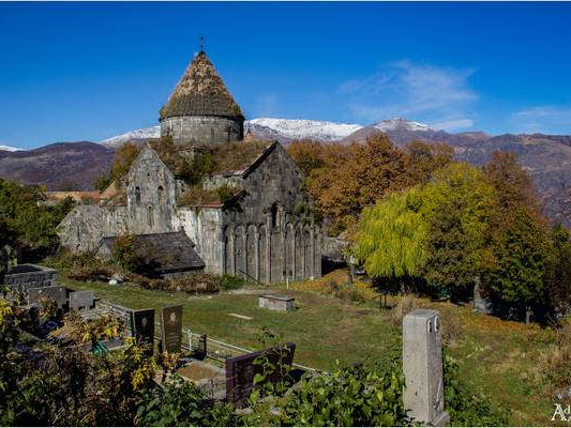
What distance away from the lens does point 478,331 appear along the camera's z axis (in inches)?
653

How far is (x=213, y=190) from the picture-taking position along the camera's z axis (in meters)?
26.6

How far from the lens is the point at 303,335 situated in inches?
608

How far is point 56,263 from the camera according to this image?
2584 centimetres

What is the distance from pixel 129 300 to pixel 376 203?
15.3 m

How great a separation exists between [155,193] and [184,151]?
2917 mm

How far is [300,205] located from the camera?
2891 centimetres

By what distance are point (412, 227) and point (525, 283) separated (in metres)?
6.87

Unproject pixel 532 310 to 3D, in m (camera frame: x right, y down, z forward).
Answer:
(11.66, 4.57, 22.90)

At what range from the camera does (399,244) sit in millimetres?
25260

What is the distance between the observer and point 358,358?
1282cm

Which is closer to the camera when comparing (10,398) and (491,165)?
(10,398)

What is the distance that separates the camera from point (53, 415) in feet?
21.4

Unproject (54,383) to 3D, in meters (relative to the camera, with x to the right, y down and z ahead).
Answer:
(-3.08, 2.27, 6.67)

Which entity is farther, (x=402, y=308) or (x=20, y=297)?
(x=402, y=308)

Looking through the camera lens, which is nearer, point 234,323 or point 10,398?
point 10,398

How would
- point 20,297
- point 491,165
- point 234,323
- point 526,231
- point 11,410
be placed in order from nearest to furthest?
point 11,410 < point 20,297 < point 234,323 < point 526,231 < point 491,165

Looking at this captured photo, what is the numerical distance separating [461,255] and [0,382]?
19802 millimetres

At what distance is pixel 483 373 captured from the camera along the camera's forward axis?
484 inches

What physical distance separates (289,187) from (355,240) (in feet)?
15.9

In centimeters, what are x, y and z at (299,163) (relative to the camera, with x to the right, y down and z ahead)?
(142, -515, 4985)

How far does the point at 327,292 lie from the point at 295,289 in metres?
3.33

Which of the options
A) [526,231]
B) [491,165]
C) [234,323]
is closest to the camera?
[234,323]
